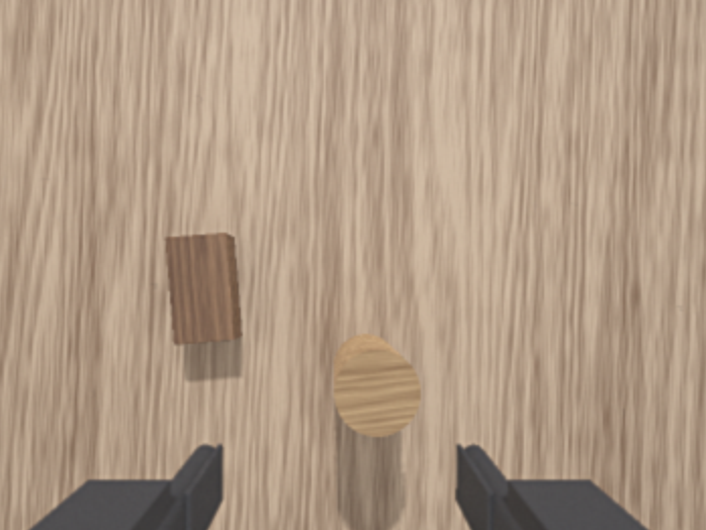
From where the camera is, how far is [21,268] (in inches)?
11.01

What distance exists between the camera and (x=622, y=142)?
0.30 metres

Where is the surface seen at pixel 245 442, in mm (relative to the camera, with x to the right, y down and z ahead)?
(-64, 106, 280)

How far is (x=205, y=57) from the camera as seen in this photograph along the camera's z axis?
0.956 feet

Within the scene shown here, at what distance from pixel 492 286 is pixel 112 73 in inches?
10.27

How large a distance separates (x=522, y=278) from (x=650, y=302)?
0.260 feet

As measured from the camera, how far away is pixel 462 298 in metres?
0.29

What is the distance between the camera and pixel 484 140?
11.67 inches

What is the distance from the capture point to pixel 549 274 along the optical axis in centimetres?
29.4

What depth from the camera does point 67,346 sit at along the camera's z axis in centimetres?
27.8

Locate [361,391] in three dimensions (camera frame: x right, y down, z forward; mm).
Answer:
(3, 56, 210)

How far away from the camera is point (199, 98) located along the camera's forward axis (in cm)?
29.0
